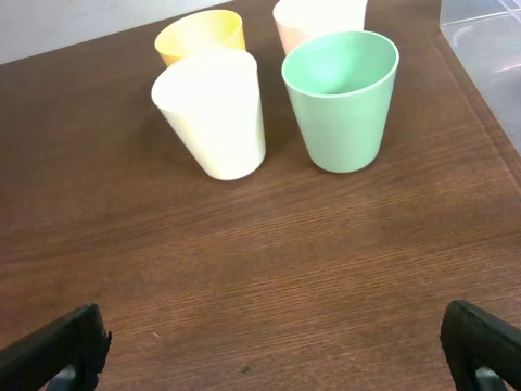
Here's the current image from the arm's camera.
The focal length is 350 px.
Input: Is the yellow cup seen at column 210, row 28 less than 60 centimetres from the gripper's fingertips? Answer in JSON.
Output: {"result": true}
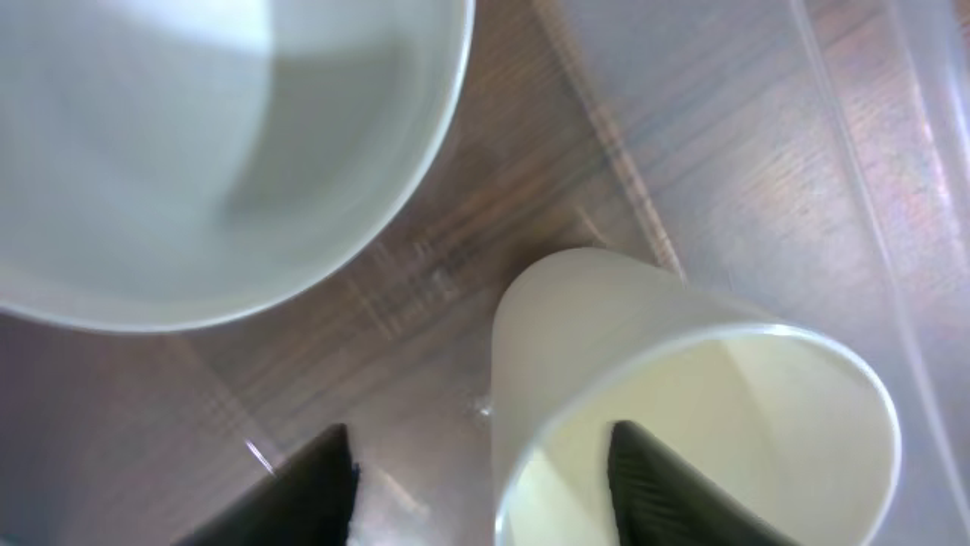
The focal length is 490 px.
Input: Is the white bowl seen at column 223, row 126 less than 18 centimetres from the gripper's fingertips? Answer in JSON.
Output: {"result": true}
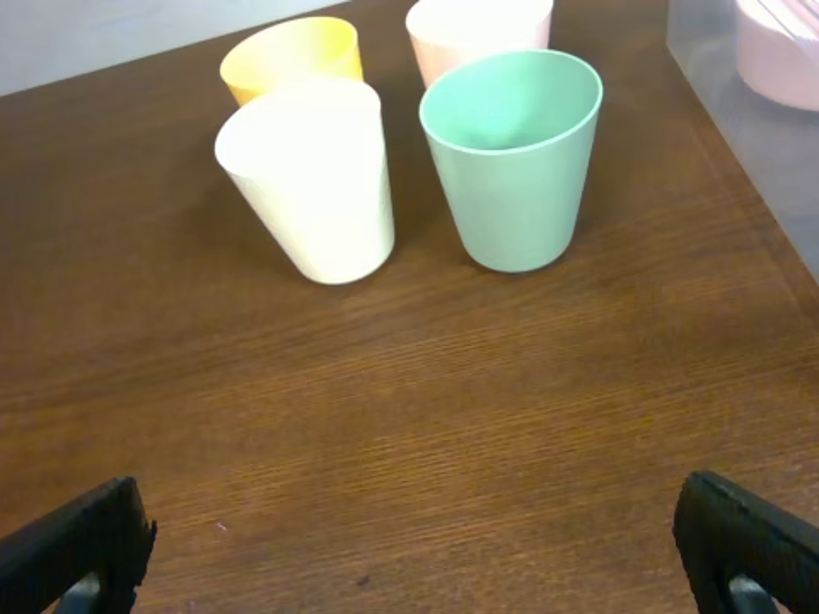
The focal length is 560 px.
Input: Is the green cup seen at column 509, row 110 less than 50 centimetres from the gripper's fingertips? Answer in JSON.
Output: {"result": true}
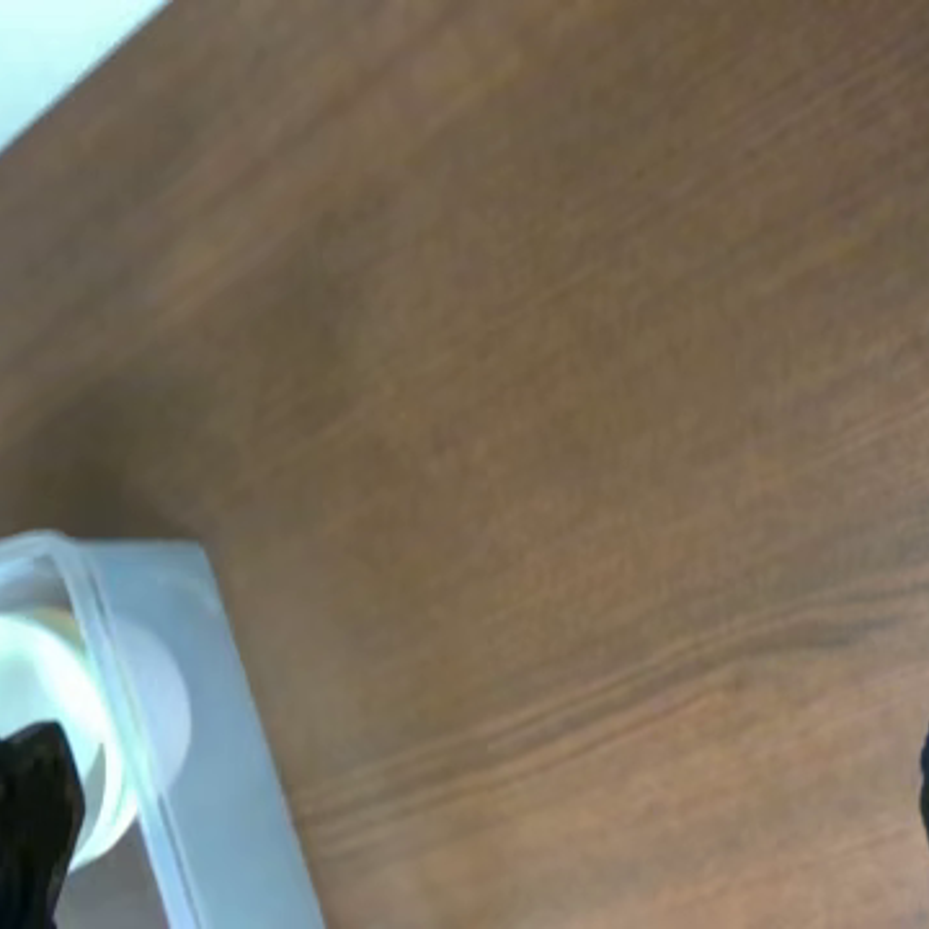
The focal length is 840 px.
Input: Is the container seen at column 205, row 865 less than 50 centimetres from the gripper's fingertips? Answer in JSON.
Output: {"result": true}
